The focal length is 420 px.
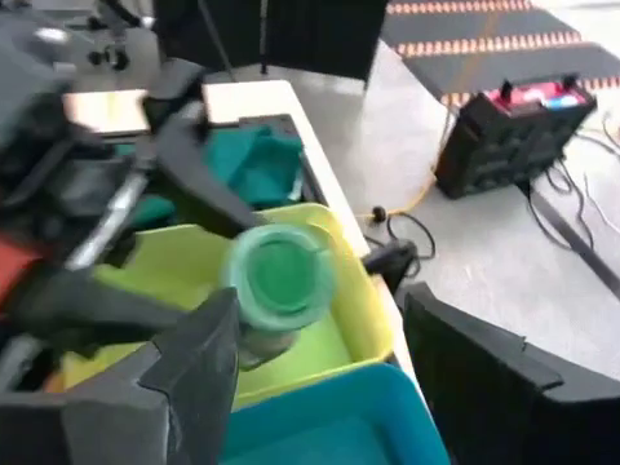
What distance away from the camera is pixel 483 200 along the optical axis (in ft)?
5.883

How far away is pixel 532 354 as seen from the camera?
7.2cm

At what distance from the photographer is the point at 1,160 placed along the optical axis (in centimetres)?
13.7

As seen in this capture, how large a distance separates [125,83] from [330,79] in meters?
1.055

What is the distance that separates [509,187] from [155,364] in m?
2.022

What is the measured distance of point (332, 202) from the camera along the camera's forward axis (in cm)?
40.7

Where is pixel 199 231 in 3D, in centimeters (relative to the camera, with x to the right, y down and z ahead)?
(-7.9, 0.0, 29.4)

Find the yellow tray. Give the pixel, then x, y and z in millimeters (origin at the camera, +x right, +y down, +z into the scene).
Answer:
(171,277), at (-106, 34, 313)

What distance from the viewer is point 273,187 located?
348 mm

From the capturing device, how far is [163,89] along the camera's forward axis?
0.649ft

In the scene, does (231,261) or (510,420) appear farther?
(231,261)

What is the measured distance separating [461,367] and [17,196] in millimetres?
168

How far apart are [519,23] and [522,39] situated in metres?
0.280

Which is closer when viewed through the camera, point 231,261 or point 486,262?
point 231,261

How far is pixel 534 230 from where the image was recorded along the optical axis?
1.709 m

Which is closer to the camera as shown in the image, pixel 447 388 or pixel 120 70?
pixel 447 388

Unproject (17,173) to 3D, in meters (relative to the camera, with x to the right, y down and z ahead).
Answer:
(-0.111, -0.022, 0.152)

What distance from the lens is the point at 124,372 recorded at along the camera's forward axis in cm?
6.2

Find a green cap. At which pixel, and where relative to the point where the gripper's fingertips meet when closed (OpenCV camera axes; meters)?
(278,277), offset (-0.018, -0.001, 0.062)
